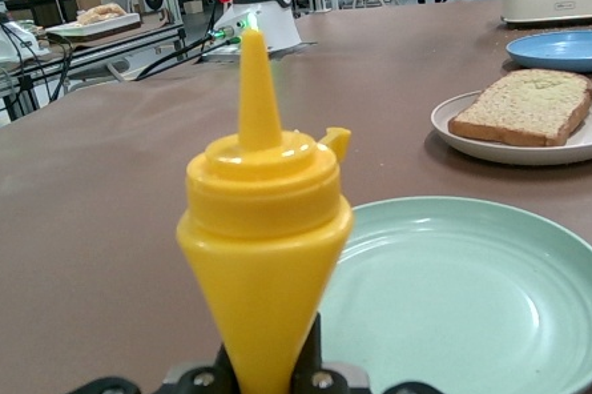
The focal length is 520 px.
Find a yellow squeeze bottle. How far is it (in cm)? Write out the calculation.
Pixel: (264, 229)
Opposite edges: (176, 232), (331, 273)
Size in the image = √((331 - 176)² + (273 - 232)²) = 160 px
Real size ≈ 3.6 cm
Distance from the camera = focal length × real size / size in the image = 520 × 3.6 / 160 = 11.7 cm
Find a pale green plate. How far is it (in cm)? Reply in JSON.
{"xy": [474, 298], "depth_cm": 30.3}
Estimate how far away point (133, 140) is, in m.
0.677
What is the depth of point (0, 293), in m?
0.376
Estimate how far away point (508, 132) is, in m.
0.505
